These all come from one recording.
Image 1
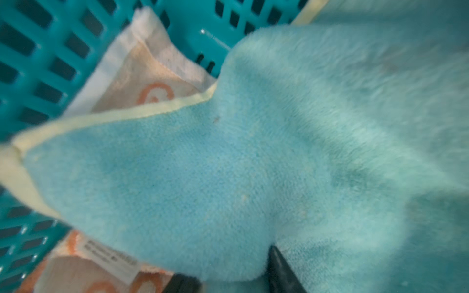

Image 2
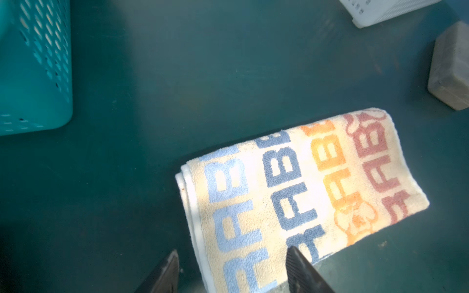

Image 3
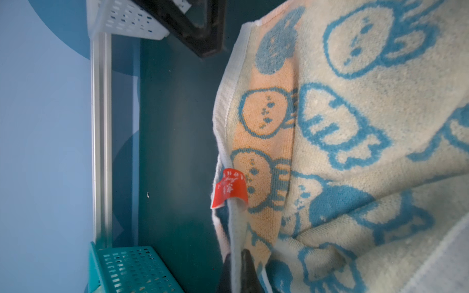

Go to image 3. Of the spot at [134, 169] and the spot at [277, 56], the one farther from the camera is the spot at [134, 169].
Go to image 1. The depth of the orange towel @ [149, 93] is 9 cm.
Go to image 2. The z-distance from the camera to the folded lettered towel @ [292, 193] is 16 cm.
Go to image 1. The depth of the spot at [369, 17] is 7 cm.
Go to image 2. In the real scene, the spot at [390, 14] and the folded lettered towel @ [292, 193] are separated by 34 cm, point to point.
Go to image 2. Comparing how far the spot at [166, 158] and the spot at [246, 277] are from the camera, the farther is the spot at [166, 158].
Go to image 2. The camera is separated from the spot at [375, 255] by 18 cm.
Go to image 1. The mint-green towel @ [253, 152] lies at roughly 8 cm from the camera.
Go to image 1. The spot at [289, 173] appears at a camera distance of 8 cm.
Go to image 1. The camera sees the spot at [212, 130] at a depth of 8 cm.
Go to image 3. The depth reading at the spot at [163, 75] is 33 cm.
